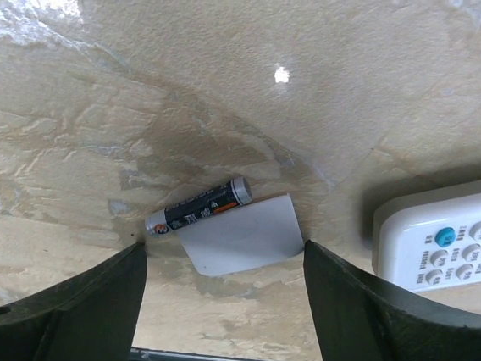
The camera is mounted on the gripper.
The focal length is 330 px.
Prompt: Quick one: lateral offset from the jaws to the dark battery at (197, 207)? In meters, please.
Response: Left by 0.009 metres.

